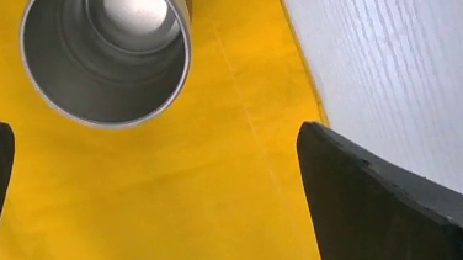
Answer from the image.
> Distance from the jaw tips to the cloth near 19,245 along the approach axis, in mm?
50 millimeters
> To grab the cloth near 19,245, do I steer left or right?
left
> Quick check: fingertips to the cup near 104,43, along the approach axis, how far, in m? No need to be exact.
0.12 meters
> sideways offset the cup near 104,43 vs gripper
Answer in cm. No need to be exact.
3 centimeters to the left
